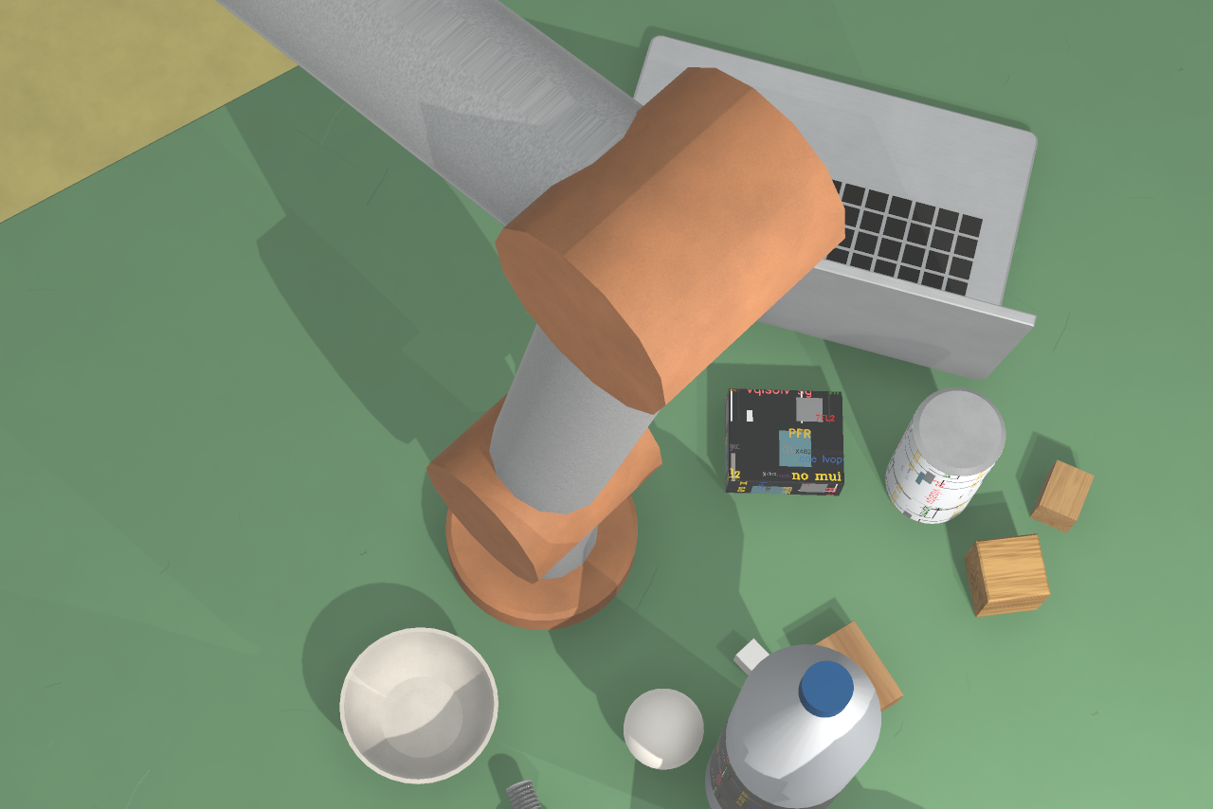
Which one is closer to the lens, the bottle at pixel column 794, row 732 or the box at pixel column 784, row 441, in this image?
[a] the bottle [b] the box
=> a
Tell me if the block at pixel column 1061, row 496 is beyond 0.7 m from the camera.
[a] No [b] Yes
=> b
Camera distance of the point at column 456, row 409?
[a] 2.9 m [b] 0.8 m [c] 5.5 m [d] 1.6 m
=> d
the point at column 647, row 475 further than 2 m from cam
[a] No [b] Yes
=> a
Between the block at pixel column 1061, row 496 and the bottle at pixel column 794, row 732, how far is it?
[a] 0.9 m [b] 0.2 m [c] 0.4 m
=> c
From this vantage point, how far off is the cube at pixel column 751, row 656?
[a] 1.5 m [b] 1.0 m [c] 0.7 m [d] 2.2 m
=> a
